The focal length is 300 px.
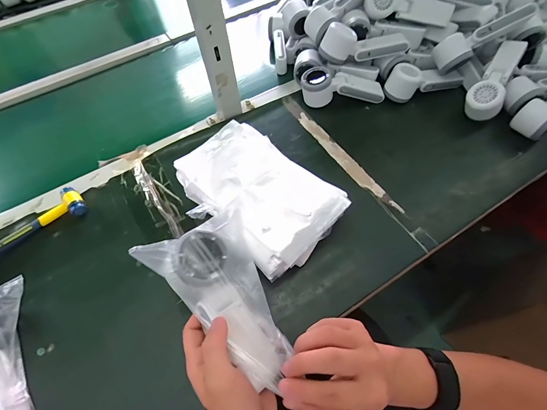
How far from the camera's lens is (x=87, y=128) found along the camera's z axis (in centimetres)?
146.6

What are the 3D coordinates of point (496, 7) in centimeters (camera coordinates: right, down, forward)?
(42.1, -37.2, 56.8)

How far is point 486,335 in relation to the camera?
83.1cm

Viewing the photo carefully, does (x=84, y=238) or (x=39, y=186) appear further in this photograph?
(x=39, y=186)

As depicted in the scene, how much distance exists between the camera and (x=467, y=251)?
1.00 m

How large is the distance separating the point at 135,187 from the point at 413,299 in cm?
100.0

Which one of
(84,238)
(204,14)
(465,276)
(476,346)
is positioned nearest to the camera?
(204,14)

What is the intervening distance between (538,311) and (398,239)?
0.49m

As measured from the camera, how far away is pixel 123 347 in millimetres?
447

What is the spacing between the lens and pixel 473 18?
1.874ft

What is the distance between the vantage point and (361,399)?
24.6cm

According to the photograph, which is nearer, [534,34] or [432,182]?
[432,182]

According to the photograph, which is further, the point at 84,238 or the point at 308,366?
the point at 84,238

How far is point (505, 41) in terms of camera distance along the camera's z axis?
560 millimetres

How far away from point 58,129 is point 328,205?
1.55m

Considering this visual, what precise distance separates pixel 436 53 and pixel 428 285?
2.617 feet

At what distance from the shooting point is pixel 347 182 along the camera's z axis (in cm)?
51.9

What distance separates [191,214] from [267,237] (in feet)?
0.37

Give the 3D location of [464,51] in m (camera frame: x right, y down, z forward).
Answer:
(0.361, -0.290, 0.568)

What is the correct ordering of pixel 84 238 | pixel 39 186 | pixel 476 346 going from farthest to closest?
pixel 39 186
pixel 476 346
pixel 84 238

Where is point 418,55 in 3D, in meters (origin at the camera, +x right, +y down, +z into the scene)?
(0.302, -0.311, 0.626)

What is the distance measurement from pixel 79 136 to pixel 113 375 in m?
1.39

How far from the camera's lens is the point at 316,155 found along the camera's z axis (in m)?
0.55
